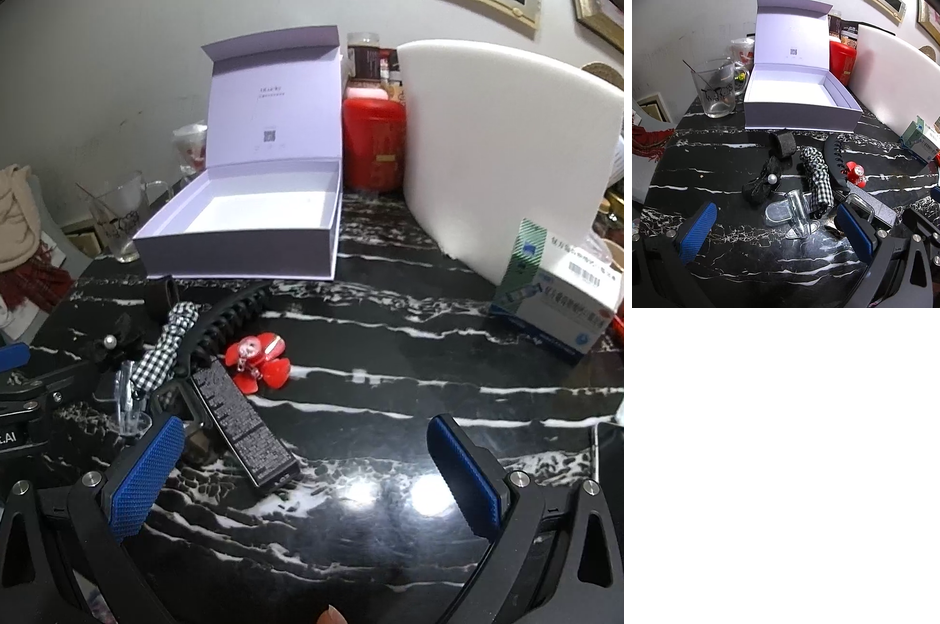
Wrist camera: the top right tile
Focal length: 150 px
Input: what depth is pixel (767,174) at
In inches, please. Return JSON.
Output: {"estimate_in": 6.8}
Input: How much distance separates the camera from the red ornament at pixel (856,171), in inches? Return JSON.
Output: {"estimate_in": 7.7}
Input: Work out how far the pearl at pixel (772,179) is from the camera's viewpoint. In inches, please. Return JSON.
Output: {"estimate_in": 6.5}
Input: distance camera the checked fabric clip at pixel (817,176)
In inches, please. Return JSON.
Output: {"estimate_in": 7.0}
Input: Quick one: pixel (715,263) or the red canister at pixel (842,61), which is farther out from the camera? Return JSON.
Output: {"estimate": "red canister at pixel (842,61)"}
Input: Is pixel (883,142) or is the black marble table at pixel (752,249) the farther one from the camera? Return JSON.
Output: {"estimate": "pixel (883,142)"}
